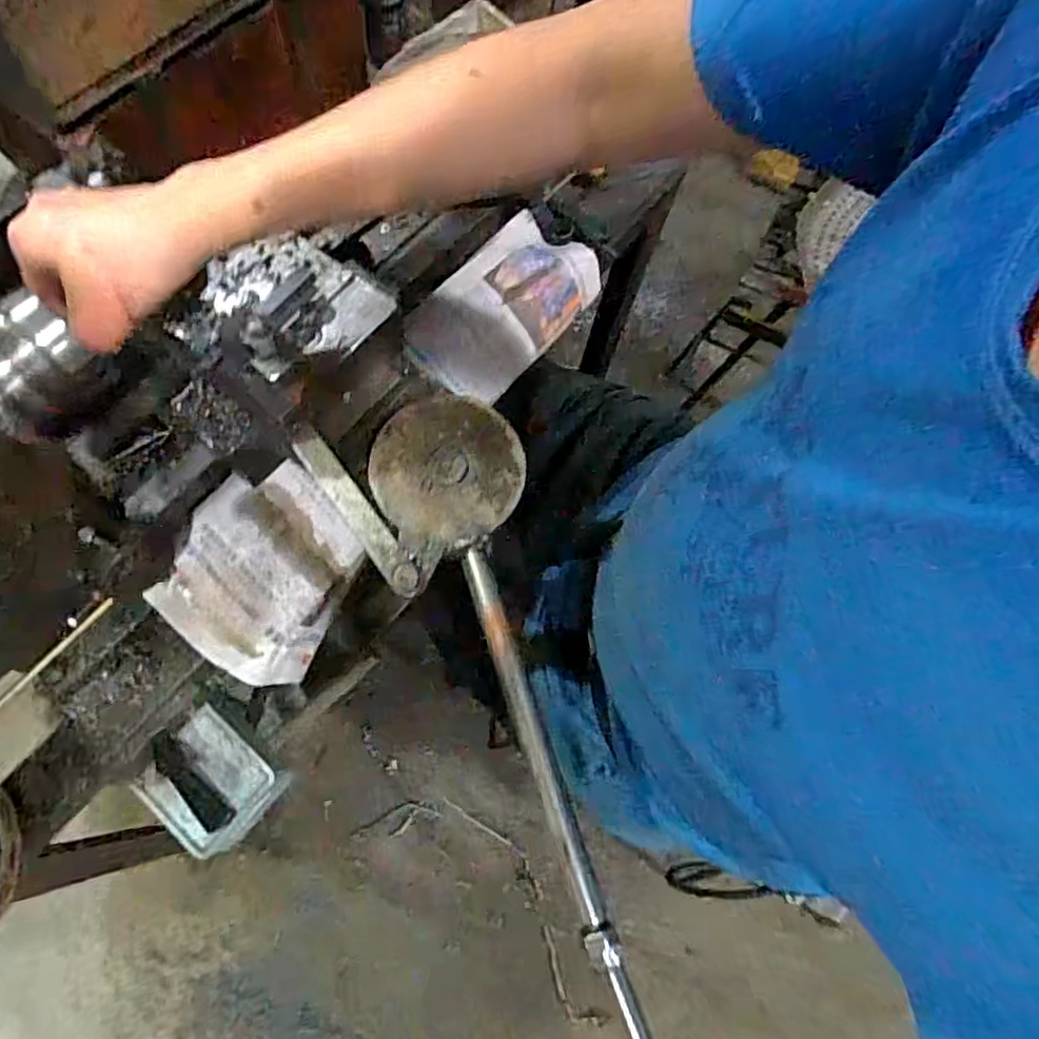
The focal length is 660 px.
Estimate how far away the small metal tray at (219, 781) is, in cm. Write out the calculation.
Opposite edges: (158, 741), (254, 829)
True size ≈ 11.0 cm
Size in pixels = sqrt((254 - 158)^2 + (829 - 741)^2) = 130 px
Depth = focal length * true size / size in pixels = 660 * 11.0 / 130 = 55.8 cm
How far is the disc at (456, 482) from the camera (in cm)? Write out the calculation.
Opposite edges: (446, 391), (446, 554)
True size ≈ 10.4 cm
Size in pixels = 554 - 391 = 163 px
Depth = focal length * true size / size in pixels = 660 * 10.4 / 163 = 42.1 cm
